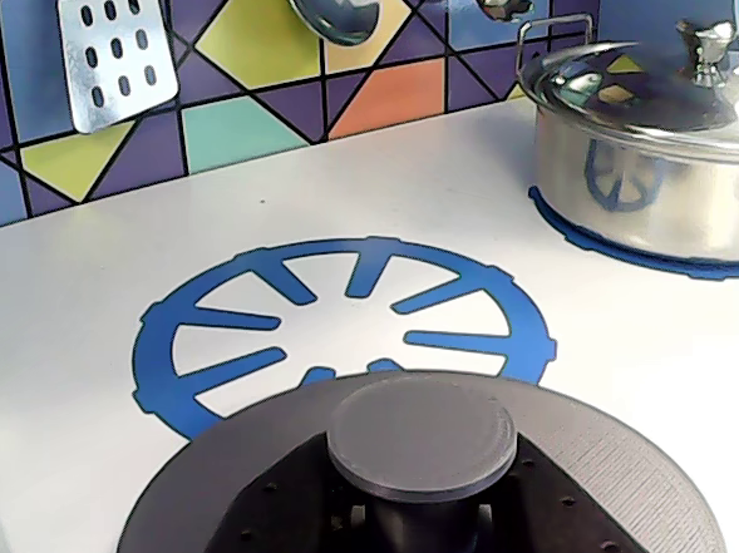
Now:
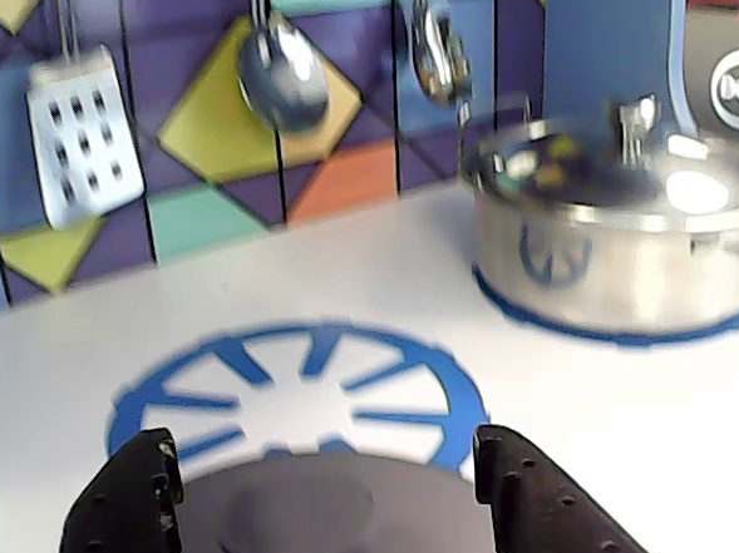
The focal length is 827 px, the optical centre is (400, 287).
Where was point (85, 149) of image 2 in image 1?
[118, 52]
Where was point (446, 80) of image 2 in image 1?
out of view
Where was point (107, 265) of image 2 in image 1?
[138, 177]
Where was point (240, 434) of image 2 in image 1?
[282, 358]
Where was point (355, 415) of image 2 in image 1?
[408, 339]
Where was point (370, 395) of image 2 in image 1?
[424, 318]
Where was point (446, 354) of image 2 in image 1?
[505, 278]
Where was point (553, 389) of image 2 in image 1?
[622, 320]
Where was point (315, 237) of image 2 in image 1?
[358, 154]
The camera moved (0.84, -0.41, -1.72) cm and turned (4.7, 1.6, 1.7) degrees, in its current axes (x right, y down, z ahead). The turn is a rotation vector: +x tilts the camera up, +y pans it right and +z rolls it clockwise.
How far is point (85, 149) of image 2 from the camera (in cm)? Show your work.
Match in image 1: (118, 52)
Lens distortion: too large to triangulate
Estimated depth ≈ 26.2 cm
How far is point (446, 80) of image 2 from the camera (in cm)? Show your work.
Match in image 1: out of view, so can't triangulate
Estimated depth ≈ 32.8 cm
